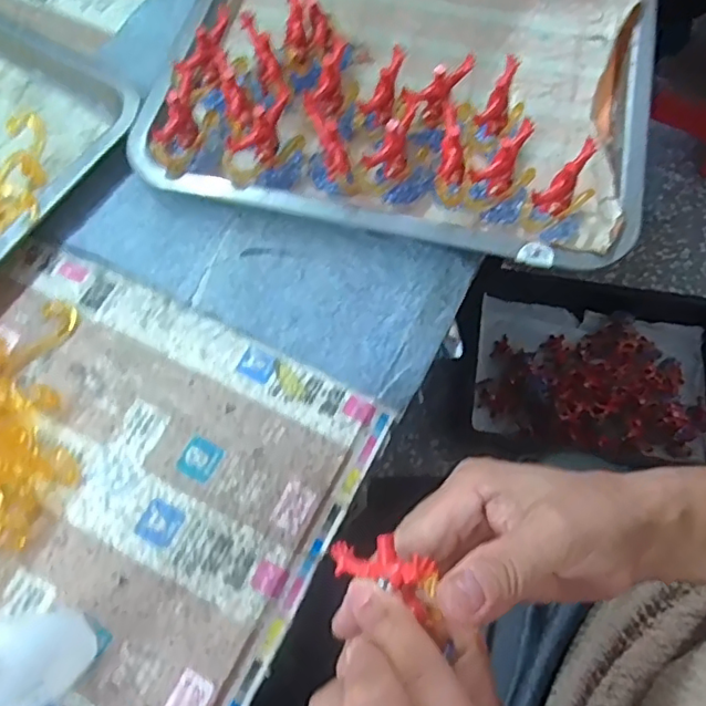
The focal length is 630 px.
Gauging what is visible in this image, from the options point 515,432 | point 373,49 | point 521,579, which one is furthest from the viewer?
point 515,432

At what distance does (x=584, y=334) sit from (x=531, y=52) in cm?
73.0

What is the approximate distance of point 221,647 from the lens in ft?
0.996

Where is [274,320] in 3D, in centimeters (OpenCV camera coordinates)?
(-4.5, -1.9, 36.3)

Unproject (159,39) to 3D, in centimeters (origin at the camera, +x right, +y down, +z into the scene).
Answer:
(-13.6, -22.0, 43.6)

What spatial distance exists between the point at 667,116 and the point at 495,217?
3.381ft

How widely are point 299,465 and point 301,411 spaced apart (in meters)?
0.029

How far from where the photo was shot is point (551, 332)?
110.8cm

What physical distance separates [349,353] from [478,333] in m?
0.744

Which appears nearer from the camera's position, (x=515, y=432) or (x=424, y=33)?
(x=424, y=33)

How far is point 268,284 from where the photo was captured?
371 mm

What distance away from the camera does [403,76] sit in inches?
16.96

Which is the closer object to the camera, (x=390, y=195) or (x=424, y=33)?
(x=390, y=195)

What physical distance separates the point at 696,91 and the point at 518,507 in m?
1.405

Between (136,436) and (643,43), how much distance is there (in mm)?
402

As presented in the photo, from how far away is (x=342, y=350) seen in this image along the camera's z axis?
356 millimetres

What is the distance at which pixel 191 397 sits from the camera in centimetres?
34.8

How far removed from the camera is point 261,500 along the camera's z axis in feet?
1.077

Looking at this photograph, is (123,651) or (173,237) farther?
(173,237)

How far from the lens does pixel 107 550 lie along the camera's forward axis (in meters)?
0.319

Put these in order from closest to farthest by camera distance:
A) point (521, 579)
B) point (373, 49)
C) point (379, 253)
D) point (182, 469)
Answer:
1. point (521, 579)
2. point (182, 469)
3. point (379, 253)
4. point (373, 49)

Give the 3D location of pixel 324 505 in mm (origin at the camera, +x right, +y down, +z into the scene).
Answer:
(-14, 78, 330)

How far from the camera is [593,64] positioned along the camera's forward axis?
1.386 feet
